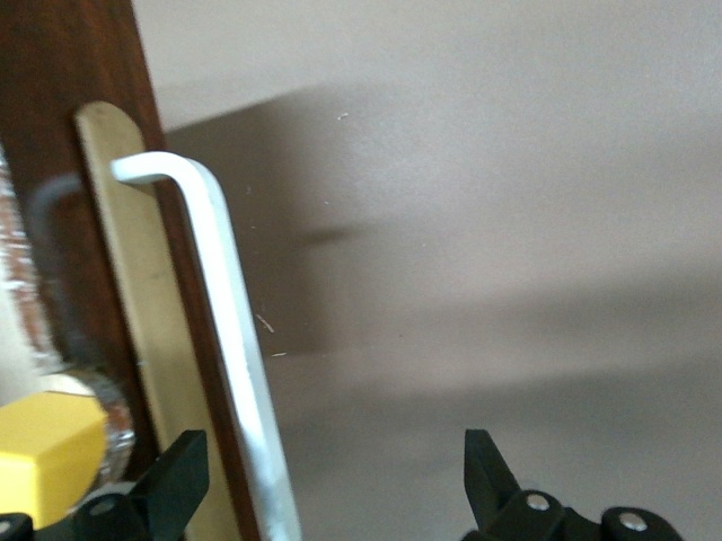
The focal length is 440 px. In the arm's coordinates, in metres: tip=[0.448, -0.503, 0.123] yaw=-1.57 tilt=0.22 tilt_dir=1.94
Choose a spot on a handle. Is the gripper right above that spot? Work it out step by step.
Handle: at (269, 484)
Where the gripper would land: (389, 334)
Offset right in the picture ≈ -0.021 m
Offset up in the picture ≈ -0.009 m
Picture right, in the arm's axes = (cos(yaw), sin(yaw)) = (cos(-1.57), sin(-1.57)) = (0.001, -1.000)
Picture up, in the arm's axes = (-sin(yaw), cos(yaw)) = (1.000, 0.001)
Move = offset right · picture right + offset up · picture up = -0.021 · (0.001, -1.000) + (-0.009) · (1.000, 0.001) = (-0.009, 0.021) m
Goal = tip + move = (0.448, -0.503) + (-0.009, 0.021) = (0.439, -0.482) m
Length of the move = √((-0.009)² + 0.021²) = 0.023 m
Lined up (within 0.02 m)? 0.023 ≥ 0.02, so no
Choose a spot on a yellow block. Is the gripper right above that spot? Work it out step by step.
Yellow block: at (51, 431)
Where the gripper would land: (389, 334)
Offset right in the picture ≈ -0.071 m
Offset up in the picture ≈ 0.025 m (measured in the arm's xy plane; from this camera angle, the point appears below the landing spot)
Picture right, in the arm's axes = (cos(yaw), sin(yaw)) = (cos(-1.57), sin(-1.57)) = (0.001, -1.000)
Picture up, in the arm's axes = (-sin(yaw), cos(yaw)) = (1.000, 0.001)
Move = offset right · picture right + offset up · picture up = -0.071 · (0.001, -1.000) + 0.025 · (1.000, 0.001) = (0.025, 0.071) m
Goal = tip + move = (0.448, -0.503) + (0.025, 0.071) = (0.473, -0.432) m
Length of the move = √(0.025² + 0.071²) = 0.075 m
Lined up (within 0.02 m)? 0.075 ≥ 0.02, so no
